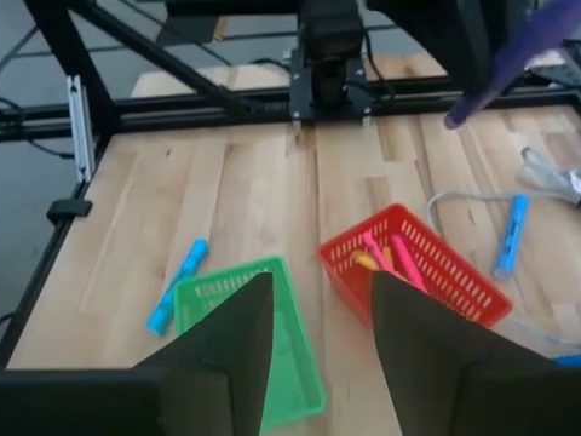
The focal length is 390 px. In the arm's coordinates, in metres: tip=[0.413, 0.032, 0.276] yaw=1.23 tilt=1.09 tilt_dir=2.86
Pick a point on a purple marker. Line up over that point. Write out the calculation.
Purple marker: at (556, 18)
Where the gripper would land: below the picture
Error right in the picture: about 0.088 m
Error up in the picture: about 0.089 m
Picture right, in the arm's axes = (cos(yaw), sin(yaw)) = (cos(1.23), sin(1.23)) = (0.334, 0.942)
Picture up, in the arm's axes = (-sin(yaw), cos(yaw)) = (-0.942, 0.334)
Move = error right * picture right + error up * picture up = 0.088 * (0.334, 0.942) + 0.089 * (-0.942, 0.334) = (-0.054, 0.113) m
Goal = tip + move = (0.413, 0.032) + (-0.054, 0.113) = (0.359, 0.145) m
Length of the move = sqrt((-0.054)^2 + 0.113^2) = 0.125 m
Lined up before moving (within 0.02 m)? 0.125 >= 0.02, so no
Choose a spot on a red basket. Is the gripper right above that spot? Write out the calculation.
Red basket: at (459, 286)
Where the gripper would land: below the picture
Error right in the picture: about 0.135 m
Error up in the picture: about 0.152 m
Picture right, in the arm's axes = (cos(yaw), sin(yaw)) = (cos(1.23), sin(1.23)) = (0.334, 0.942)
Picture up, in the arm's axes = (-sin(yaw), cos(yaw)) = (-0.942, 0.334)
Move = error right * picture right + error up * picture up = 0.135 * (0.334, 0.942) + 0.152 * (-0.942, 0.334) = (-0.098, 0.178) m
Goal = tip + move = (0.413, 0.032) + (-0.098, 0.178) = (0.315, 0.210) m
Length of the move = sqrt((-0.098)^2 + 0.178^2) = 0.203 m
Lined up (within 0.02 m)? 0.203 >= 0.02, so no
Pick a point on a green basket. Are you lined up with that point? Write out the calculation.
Green basket: at (295, 399)
Where the gripper would land: below the picture
Error right in the picture: about -0.031 m
Error up in the picture: about 0.058 m
Picture right, in the arm's axes = (cos(yaw), sin(yaw)) = (cos(1.23), sin(1.23)) = (0.334, 0.942)
Picture up, in the arm's axes = (-sin(yaw), cos(yaw)) = (-0.942, 0.334)
Move = error right * picture right + error up * picture up = -0.031 * (0.334, 0.942) + 0.058 * (-0.942, 0.334) = (-0.065, -0.010) m
Goal = tip + move = (0.413, 0.032) + (-0.065, -0.010) = (0.348, 0.022) m
Length of the move = sqrt((-0.065)^2 + (-0.010)^2) = 0.066 m
Lined up (within 0.02 m)? 0.066 >= 0.02, so no
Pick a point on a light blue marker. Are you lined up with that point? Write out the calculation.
Light blue marker: at (511, 241)
Where the gripper would land: below the picture
Error right in the picture: about 0.211 m
Error up in the picture: about 0.213 m
Picture right, in the arm's axes = (cos(yaw), sin(yaw)) = (cos(1.23), sin(1.23)) = (0.334, 0.942)
Picture up, in the arm's axes = (-sin(yaw), cos(yaw)) = (-0.942, 0.334)
Move = error right * picture right + error up * picture up = 0.211 * (0.334, 0.942) + 0.213 * (-0.942, 0.334) = (-0.130, 0.270) m
Goal = tip + move = (0.413, 0.032) + (-0.130, 0.270) = (0.283, 0.302) m
Length of the move = sqrt((-0.130)^2 + 0.270^2) = 0.300 m
Lined up (within 0.02 m)? 0.300 >= 0.02, so no
